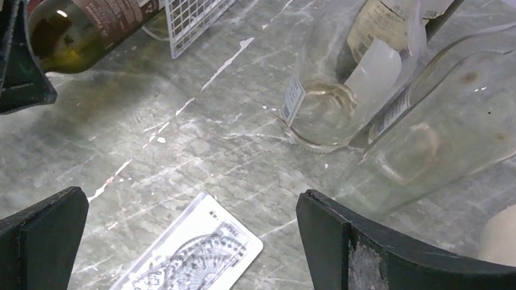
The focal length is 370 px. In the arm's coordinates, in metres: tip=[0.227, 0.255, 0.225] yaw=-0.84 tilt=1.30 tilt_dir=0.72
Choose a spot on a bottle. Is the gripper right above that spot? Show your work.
Bottle: at (479, 118)
Spot straight below the gripper: (195, 266)
Offset right in the image ≈ 0.160 m
Offset up in the image ≈ 0.055 m
Image right, in the arm's axes = (cos(yaw), sin(yaw)) = (cos(-0.84), sin(-0.84)) = (0.667, -0.745)
Image up, in the arm's axes = (-sin(yaw), cos(yaw)) = (0.745, 0.667)
Move = offset right × image right + offset up × image up = 0.160 × (0.667, -0.745) + 0.055 × (0.745, 0.667) = (0.148, -0.083) m
Goal = tip + move = (0.227, 0.255) + (0.148, -0.083) = (0.375, 0.172) m
Length of the move = √(0.148² + (-0.083)²) = 0.170 m
Lined up (within 0.02 m)? 0.170 ≥ 0.02, so no
